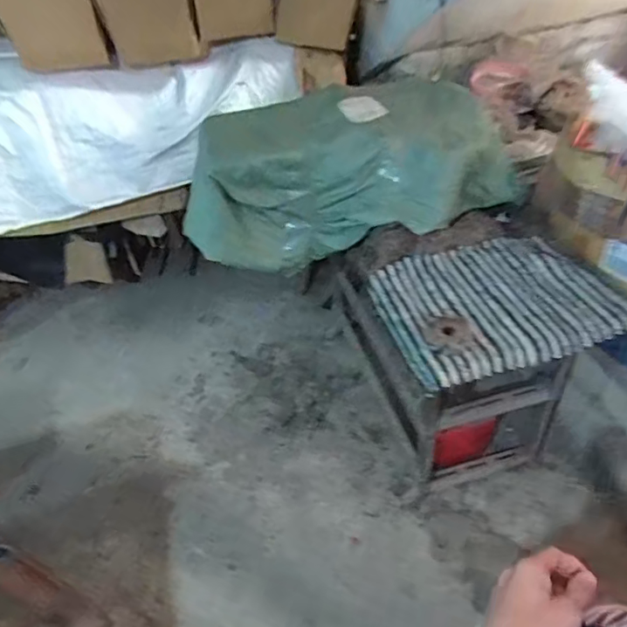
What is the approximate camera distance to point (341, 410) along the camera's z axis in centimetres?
185.2

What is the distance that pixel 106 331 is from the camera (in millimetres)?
2188

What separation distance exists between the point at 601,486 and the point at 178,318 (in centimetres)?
170.4

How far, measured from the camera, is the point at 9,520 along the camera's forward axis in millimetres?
1540

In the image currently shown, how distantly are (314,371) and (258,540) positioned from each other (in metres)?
0.662

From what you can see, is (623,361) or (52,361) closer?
(623,361)

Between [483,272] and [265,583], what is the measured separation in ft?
3.433

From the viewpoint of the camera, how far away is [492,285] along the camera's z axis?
1.140 m

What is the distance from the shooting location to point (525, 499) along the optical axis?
1565 millimetres

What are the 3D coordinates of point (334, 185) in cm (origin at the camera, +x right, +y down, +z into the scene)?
(5.0, -30.0, 117.3)

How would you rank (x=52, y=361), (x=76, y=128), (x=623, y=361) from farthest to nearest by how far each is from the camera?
(x=52, y=361) → (x=76, y=128) → (x=623, y=361)

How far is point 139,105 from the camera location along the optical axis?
1614mm

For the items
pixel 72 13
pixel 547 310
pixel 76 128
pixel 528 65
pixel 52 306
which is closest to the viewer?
pixel 547 310

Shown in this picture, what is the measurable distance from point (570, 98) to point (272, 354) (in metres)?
1.394

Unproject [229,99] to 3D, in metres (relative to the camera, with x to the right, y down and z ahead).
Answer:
(-0.285, -0.722, 1.690)

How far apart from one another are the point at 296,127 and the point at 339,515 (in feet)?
3.699

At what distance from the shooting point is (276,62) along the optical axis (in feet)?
5.274

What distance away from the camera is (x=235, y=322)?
219.9 cm

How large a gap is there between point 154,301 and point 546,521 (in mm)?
1742

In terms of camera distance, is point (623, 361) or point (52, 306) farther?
point (52, 306)

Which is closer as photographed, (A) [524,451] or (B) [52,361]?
(A) [524,451]

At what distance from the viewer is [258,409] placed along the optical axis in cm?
183.8

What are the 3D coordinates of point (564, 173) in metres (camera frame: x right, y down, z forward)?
(0.537, -0.300, 1.070)
